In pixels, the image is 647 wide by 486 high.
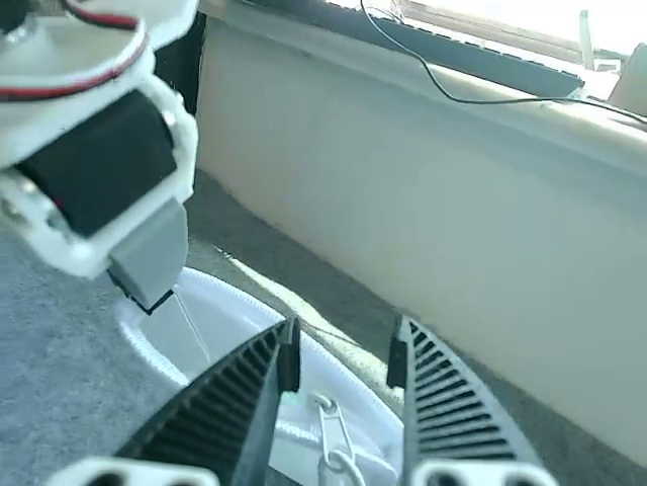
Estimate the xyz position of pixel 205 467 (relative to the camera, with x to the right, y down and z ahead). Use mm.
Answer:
(-22, 38, 78)

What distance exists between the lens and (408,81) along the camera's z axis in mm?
439

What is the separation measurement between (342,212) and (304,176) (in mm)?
74

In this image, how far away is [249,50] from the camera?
0.61 metres

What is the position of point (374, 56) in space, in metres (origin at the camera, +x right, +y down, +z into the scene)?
(0.039, -0.188, 0.459)

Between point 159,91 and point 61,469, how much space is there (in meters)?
0.27

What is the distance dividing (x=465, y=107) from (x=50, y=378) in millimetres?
406

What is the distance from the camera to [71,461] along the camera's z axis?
0.959 ft

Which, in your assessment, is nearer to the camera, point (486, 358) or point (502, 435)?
point (502, 435)

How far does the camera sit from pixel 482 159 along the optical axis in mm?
438

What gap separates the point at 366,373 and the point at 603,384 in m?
0.22

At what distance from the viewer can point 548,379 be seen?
1.488 feet

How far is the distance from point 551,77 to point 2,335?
491 millimetres

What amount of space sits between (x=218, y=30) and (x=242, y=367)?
63.4cm

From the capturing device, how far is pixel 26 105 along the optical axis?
10.5 cm

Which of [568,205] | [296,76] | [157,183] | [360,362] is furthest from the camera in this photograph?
[296,76]

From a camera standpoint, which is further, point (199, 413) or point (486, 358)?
point (486, 358)

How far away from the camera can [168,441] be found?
0.08 metres

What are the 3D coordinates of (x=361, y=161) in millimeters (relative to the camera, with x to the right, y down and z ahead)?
(30, -97, 535)

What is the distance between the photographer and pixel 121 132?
0.12 metres

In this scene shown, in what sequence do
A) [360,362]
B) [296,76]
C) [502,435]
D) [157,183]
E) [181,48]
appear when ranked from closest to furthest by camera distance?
1. [502,435]
2. [157,183]
3. [360,362]
4. [296,76]
5. [181,48]

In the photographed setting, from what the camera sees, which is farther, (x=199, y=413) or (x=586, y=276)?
(x=586, y=276)

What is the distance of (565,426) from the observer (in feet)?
1.45
